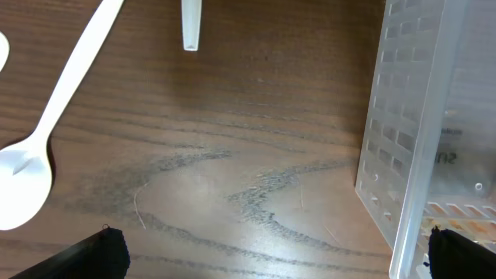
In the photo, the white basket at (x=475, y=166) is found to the right of the gripper.
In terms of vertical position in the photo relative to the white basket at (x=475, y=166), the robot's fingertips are further down.
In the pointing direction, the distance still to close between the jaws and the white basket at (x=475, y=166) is 121 mm.
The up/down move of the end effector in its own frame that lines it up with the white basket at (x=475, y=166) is 48 mm down.
